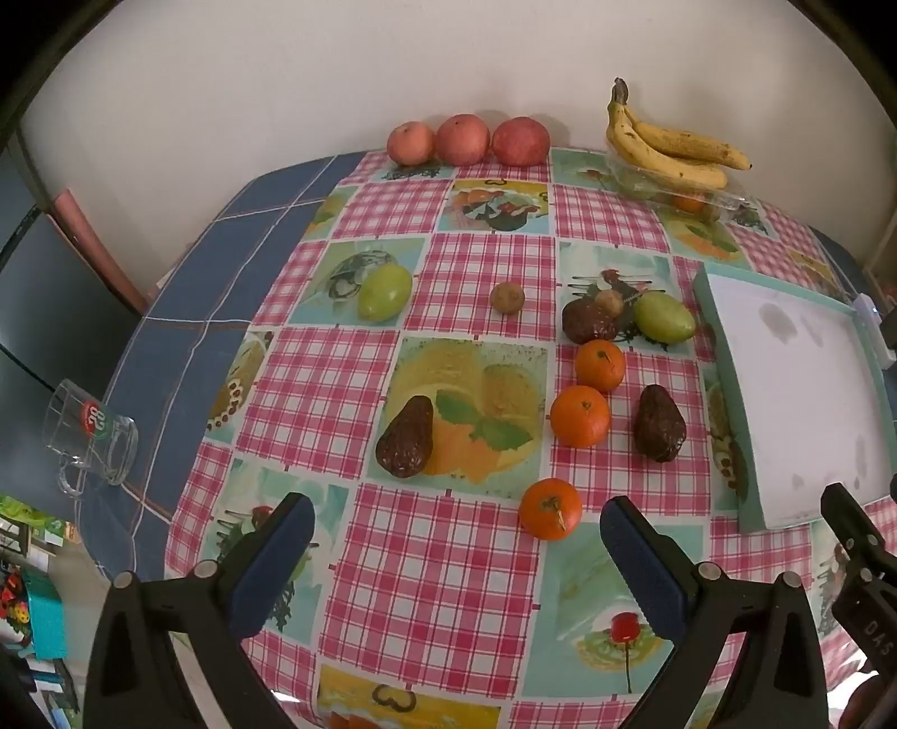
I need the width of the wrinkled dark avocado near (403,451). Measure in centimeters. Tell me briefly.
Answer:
Looks like 3.0 centimetres.
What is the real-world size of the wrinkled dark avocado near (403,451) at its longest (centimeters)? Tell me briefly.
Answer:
Roughly 4.9 centimetres at its longest.
